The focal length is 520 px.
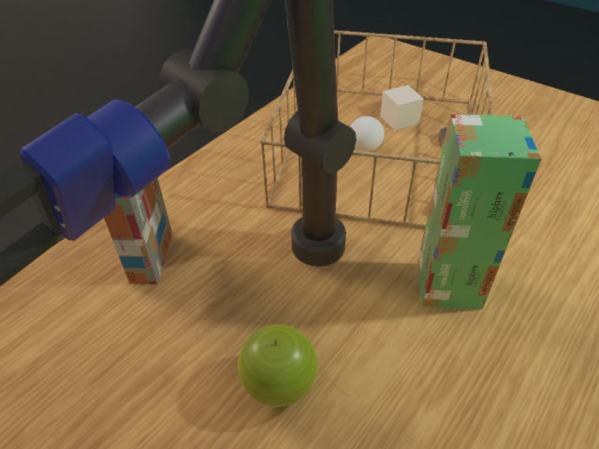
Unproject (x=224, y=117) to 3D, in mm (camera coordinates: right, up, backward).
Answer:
(-65, 92, -445)

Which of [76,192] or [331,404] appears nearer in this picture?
[76,192]

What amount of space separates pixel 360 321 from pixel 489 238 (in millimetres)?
174

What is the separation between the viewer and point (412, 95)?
86.4cm

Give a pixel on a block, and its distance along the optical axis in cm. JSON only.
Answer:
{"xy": [401, 107], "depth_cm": 85.0}

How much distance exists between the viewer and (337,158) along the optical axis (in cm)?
55.4

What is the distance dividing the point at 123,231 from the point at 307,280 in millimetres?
227

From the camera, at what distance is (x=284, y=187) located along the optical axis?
30.57 inches

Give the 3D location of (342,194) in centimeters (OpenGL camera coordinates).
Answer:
(6.3, 4.5, -76.4)

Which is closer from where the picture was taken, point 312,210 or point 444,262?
point 444,262

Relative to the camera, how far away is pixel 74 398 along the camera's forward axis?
0.540m

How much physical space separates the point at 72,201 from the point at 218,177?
0.437 m

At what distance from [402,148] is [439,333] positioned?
35.5 centimetres

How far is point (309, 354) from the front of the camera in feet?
1.649

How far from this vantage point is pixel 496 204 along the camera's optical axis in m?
0.497

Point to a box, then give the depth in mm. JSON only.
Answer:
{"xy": [474, 207], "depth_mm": 501}

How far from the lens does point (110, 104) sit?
39.5cm

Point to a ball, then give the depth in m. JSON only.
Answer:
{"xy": [368, 134], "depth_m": 0.794}

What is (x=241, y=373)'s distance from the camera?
19.83 inches

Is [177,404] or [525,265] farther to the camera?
[525,265]
